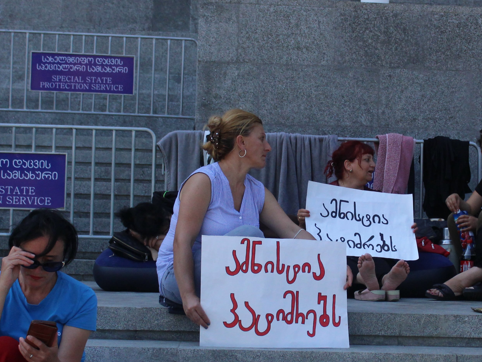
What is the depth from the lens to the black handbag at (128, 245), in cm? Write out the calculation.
Opposite edges: (118, 232), (150, 261)
Real size across the line of sight: about 32.2 cm
Size in pixels = sqrt((150 - 118)^2 + (261 - 232)^2) = 43 px
Focal length: about 850 px
Depth = focal length * real size / size in pixels = 850 * 32.2 / 43 = 636.5 cm
